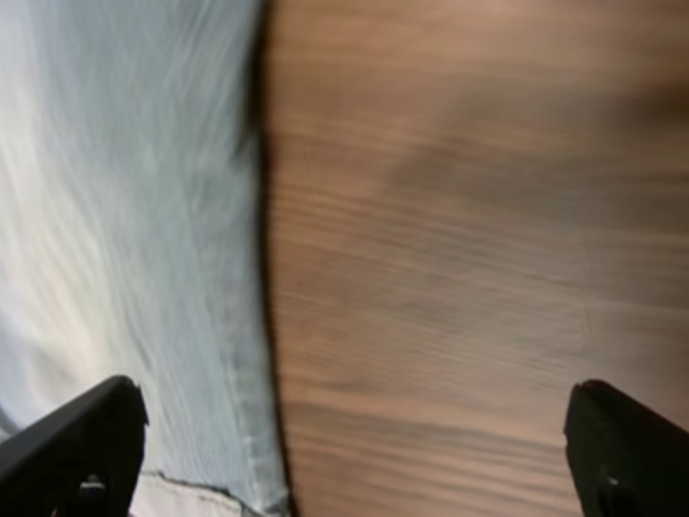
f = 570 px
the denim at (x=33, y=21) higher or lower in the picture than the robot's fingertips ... Higher.
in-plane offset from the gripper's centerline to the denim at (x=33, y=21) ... Left: 4.6 inches, then up: 1.8 inches.
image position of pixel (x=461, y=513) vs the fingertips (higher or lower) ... Lower.
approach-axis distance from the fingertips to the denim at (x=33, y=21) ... 5.5 inches.
